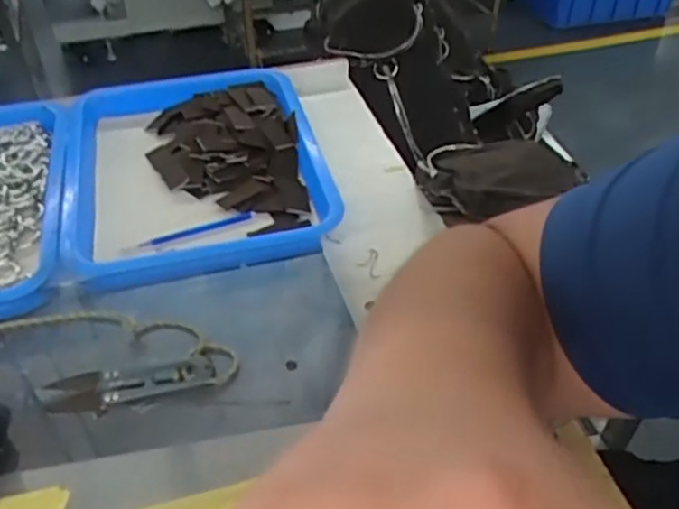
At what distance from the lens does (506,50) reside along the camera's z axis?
220.7cm

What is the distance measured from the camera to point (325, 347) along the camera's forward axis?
1.420ft

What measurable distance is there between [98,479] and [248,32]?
1.862 metres

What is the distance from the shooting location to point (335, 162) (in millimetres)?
598

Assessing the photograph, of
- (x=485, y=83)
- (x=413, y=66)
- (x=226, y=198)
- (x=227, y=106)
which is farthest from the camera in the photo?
(x=485, y=83)

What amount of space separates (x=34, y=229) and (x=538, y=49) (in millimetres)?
1961

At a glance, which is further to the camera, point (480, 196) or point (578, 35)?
point (578, 35)

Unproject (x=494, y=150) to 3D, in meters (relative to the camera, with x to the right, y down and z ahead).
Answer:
(0.145, -0.098, 0.610)

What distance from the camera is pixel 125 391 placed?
0.410m

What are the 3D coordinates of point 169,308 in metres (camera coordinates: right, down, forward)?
(-0.120, 0.038, 0.461)

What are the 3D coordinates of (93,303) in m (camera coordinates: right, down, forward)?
(-0.176, 0.035, 0.465)

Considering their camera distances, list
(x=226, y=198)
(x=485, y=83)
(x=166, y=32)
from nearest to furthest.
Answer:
(x=226, y=198)
(x=485, y=83)
(x=166, y=32)

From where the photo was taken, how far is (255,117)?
0.641 metres

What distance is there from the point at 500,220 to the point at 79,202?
35.3 cm

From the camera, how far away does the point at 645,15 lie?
8.152ft

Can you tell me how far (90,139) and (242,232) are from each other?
209mm

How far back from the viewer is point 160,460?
377 millimetres

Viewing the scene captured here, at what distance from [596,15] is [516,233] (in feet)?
7.795

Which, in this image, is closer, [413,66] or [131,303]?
[131,303]

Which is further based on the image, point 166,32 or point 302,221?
point 166,32

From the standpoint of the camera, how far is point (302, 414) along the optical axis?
0.401 meters

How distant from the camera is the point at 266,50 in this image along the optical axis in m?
2.116

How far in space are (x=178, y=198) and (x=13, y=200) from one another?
0.458ft
